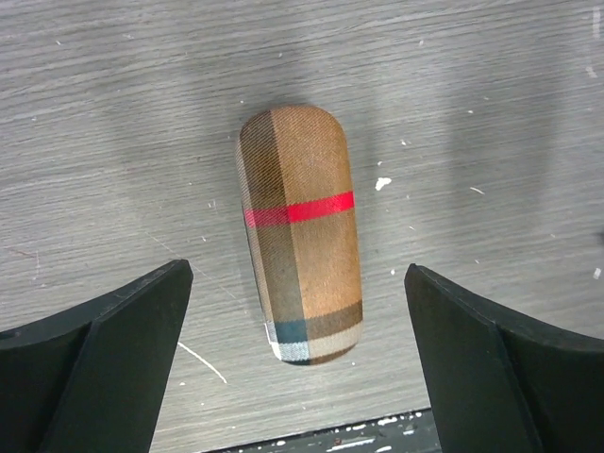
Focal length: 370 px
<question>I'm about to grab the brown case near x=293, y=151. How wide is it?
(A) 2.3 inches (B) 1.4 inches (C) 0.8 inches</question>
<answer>(A) 2.3 inches</answer>
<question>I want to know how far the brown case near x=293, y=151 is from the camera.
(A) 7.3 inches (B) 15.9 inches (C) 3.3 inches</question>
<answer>(A) 7.3 inches</answer>
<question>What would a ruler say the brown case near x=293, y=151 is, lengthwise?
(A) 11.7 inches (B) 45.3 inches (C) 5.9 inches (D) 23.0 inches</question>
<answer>(C) 5.9 inches</answer>
